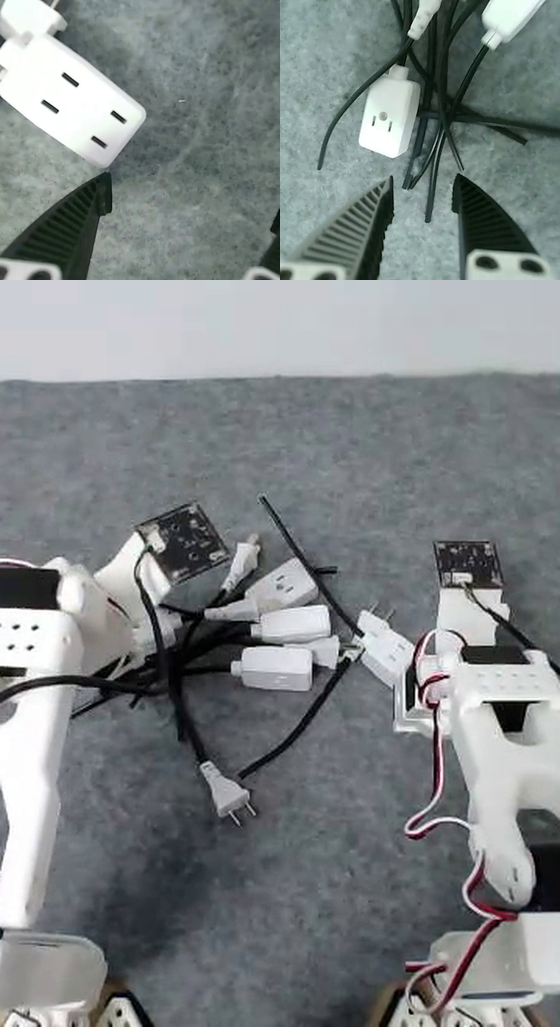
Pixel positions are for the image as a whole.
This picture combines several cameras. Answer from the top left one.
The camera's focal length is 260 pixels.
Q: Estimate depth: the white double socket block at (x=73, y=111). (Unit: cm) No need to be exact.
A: 10 cm, roughly.
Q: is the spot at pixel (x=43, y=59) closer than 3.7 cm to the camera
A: No
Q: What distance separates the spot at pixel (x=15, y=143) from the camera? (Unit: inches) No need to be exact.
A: 5 in or so.
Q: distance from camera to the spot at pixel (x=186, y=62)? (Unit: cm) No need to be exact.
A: Looks like 12 cm.
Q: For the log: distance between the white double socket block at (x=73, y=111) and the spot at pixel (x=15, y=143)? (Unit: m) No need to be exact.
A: About 0.04 m, straight-line.
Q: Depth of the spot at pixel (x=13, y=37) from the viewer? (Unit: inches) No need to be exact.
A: Looks like 4 in.
